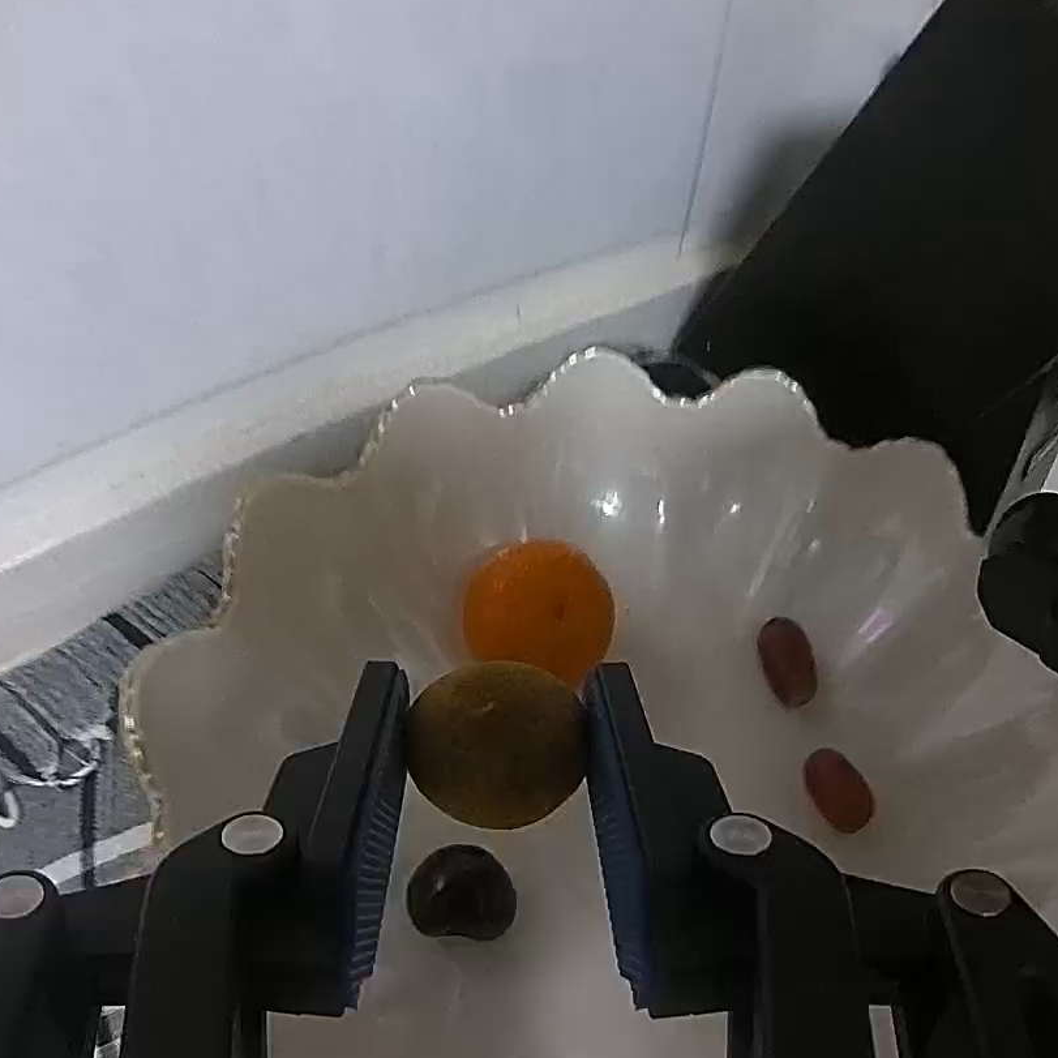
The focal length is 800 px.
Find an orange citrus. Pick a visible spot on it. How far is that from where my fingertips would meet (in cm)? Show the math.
Where the fingertips would meet: pixel (492, 690), depth ~ 13.1 cm
Orange citrus: pixel (540, 613), depth ~ 23.0 cm
Forward = object depth - fingertip depth = 23.0 - 13.1 = 9.9 cm
Right of the fingertips ~ 1.4 cm
Down from the fingertips ~ 0.4 cm
Distance = sqrt(forward**2 + right**2 + down**2) = sqrt(9.9**2 + 1.4**2 + 0.4**2) = 10.0 cm
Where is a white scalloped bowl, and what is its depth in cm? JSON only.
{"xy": [883, 508], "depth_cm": 25.3}
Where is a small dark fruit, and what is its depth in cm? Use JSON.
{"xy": [462, 894], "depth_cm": 18.6}
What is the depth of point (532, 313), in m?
0.319
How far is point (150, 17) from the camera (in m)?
0.163
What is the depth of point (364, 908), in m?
0.072
